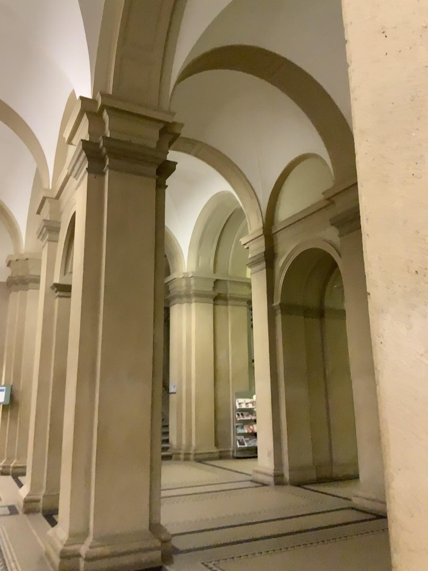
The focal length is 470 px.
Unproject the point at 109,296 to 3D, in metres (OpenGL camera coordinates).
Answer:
(-1.07, -0.18, -4.87)

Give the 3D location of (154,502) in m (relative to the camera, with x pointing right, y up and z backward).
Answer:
(-0.59, -2.23, -4.76)

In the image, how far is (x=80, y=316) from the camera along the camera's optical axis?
489cm

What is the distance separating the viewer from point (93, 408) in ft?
15.1

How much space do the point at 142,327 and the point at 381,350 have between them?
3732mm

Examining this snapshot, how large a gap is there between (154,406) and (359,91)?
4.05 m

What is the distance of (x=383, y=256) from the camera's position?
1.34m

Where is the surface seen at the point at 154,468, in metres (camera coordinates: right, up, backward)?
(-0.60, -1.92, -4.83)

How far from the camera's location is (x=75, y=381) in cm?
473

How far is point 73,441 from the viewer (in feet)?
15.0

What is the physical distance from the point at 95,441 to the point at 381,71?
4.13 m

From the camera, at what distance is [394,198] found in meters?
1.31

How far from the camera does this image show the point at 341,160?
6.33 feet

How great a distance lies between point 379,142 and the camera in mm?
1382

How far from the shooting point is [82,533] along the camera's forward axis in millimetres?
4355

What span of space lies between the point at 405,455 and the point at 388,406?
0.42ft
